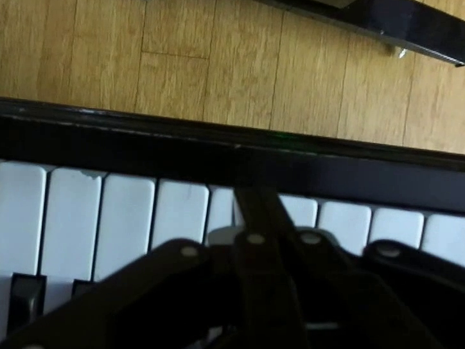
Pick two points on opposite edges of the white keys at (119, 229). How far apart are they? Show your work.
Real size ≈ 2.2 cm
Opposite edges: (99, 227), (149, 233)
Size in pixels = √((149 - 99)² + (233 - 227)²) = 50 px
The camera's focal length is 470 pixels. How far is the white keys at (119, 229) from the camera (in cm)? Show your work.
Depth = focal length · real size / size in pixels = 470 · 2.2 / 50 = 20.7 cm
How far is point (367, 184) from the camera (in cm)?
21.4
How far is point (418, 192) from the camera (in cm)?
21.5
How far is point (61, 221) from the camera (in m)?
0.20
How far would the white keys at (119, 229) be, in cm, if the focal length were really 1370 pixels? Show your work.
Depth = focal length · real size / size in pixels = 1370 · 2.2 / 50 = 60.3 cm
